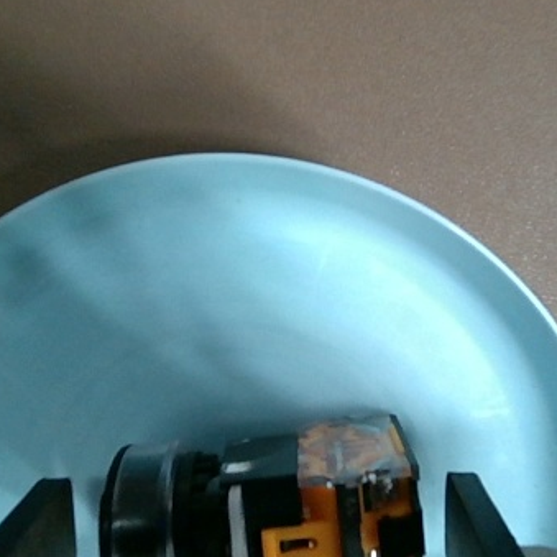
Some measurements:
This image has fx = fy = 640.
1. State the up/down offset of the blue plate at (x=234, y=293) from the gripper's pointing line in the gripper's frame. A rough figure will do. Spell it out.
fifty-three millimetres up
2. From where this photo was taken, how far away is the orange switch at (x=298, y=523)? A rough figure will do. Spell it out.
one hundred twenty-eight millimetres
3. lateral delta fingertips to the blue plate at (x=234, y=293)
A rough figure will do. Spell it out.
six millimetres to the left
